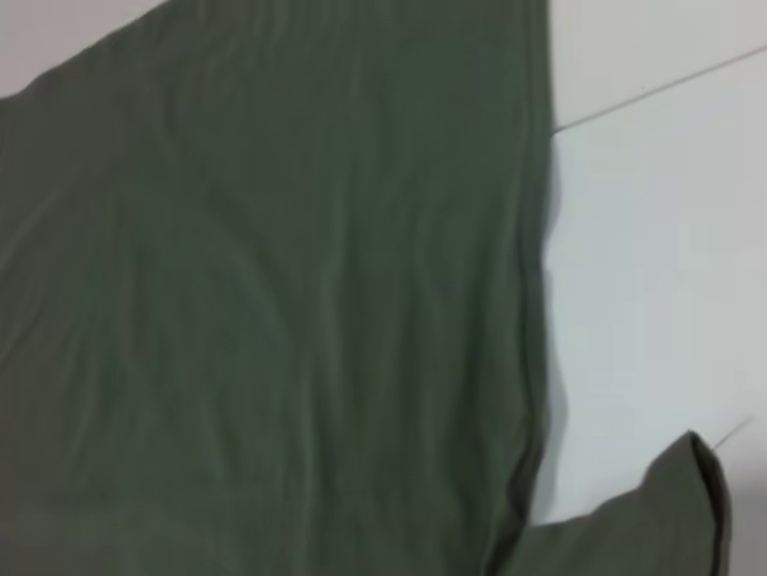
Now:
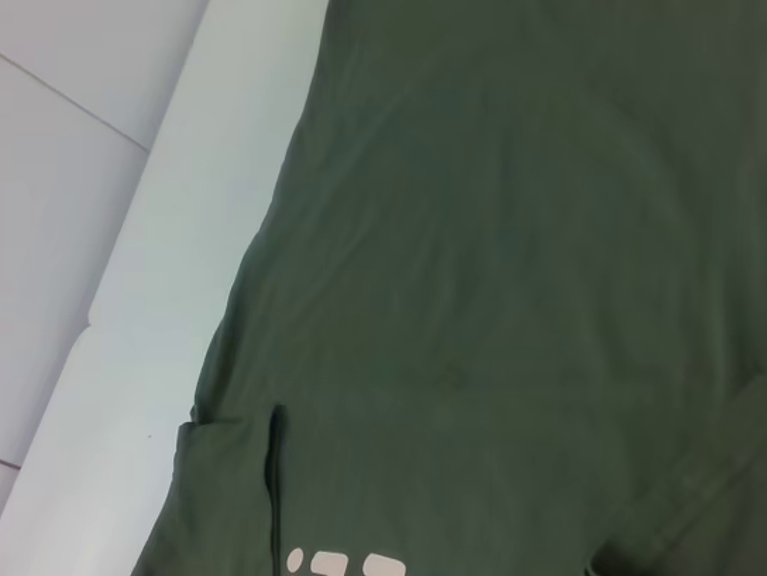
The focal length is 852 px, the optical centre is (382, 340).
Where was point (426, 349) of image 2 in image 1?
[71, 464]
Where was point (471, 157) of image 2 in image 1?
[112, 268]
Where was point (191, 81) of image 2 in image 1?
out of view
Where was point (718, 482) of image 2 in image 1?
[309, 568]
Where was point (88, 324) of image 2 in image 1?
out of view
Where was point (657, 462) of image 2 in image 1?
[264, 555]
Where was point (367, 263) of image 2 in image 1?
[15, 377]
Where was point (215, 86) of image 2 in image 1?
out of view
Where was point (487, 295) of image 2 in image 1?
[126, 406]
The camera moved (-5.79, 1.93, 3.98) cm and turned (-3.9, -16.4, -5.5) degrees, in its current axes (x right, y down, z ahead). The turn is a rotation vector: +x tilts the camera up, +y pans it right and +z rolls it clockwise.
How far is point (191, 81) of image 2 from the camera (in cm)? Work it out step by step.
In image 1: out of view, so can't triangulate
Depth ≈ 98.4 cm
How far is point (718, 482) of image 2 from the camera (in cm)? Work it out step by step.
In image 1: (309, 568)
Lens distortion: small
Without the rotation = (309, 568) rotated by (3.9, 16.4, 5.5) degrees = (535, 513)
Shift in x = 535 - 718 = -183 px
Pixels from centre = 535 - 382 = 153 px
Depth = (focal length × move right - pixels from centre × move ahead) / shift = (852 × (-5.79) - 153 × 3.98) / (-183) = (-4933.08 - 608.94) / (-183) = -5542.02 / (-183) = 30.3 cm
